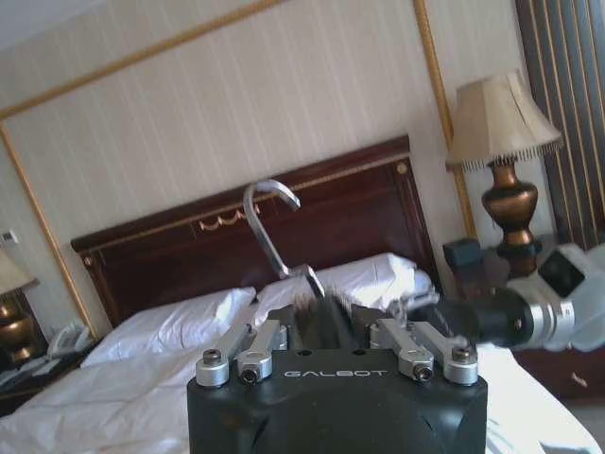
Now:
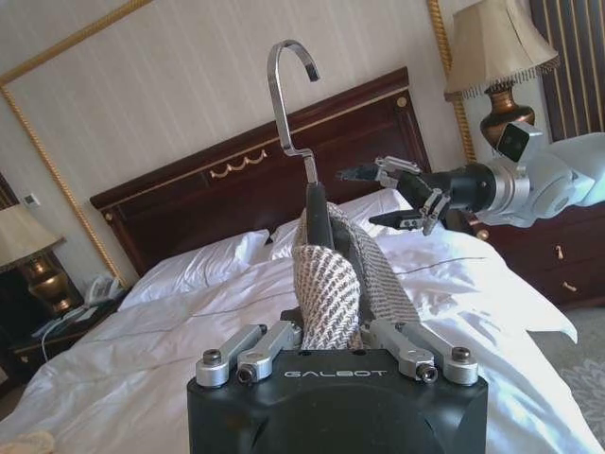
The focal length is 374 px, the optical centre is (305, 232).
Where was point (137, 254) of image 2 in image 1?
[113, 303]
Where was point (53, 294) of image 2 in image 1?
[14, 341]
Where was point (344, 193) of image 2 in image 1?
[338, 255]
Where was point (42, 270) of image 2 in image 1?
[6, 314]
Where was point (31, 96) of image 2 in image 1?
[26, 133]
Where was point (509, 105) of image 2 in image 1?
[511, 180]
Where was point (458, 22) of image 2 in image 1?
[461, 96]
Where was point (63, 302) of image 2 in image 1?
[24, 350]
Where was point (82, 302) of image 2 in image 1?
[45, 352]
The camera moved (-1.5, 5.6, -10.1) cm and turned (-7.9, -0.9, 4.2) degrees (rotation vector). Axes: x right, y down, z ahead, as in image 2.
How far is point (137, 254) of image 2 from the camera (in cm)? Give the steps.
Match in image 1: (113, 303)
Lens distortion: small
Corrected for the turn = (113, 303) rotated by (7.9, 0.9, -4.2) degrees = (128, 264)
Disparity in y = 264 - 254 = 10 px
Pixels from centre = 264 - 232 = 32 px
Depth = (focal length * move down - pixels from centre * move ahead) / disparity = (374 * 5.6 - 32 * (-10.1)) / 10 = (2094.4 - (-323.2)) / 10 = 2417.6 / 10 = 241.8 cm
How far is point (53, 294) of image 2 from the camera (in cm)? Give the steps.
Match in image 1: (14, 341)
Lens distortion: small
Corrected for the turn = (14, 341) rotated by (7.9, 0.9, -4.2) degrees = (39, 306)
Disparity in x = 39 - 53 = -14 px
Pixels from centre = 39 - 305 = -266 px
Depth = (focal length * move right - pixels from centre * move ahead) / disparity = (374 * (-1.5) - (-266) * (-10.1)) / (-14) = (-561 - 2686.6) / (-14) = -3247.6 / (-14) = 232.0 cm
